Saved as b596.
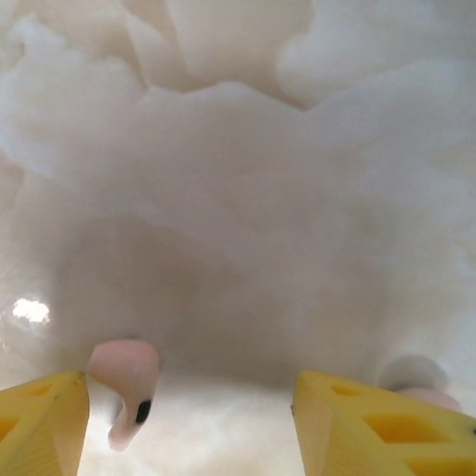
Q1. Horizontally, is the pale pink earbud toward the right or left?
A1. left

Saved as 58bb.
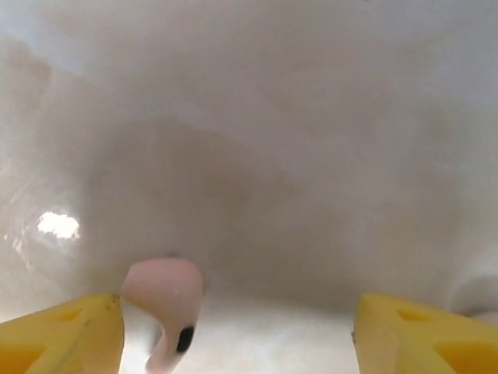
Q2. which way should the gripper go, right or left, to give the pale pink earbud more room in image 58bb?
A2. right

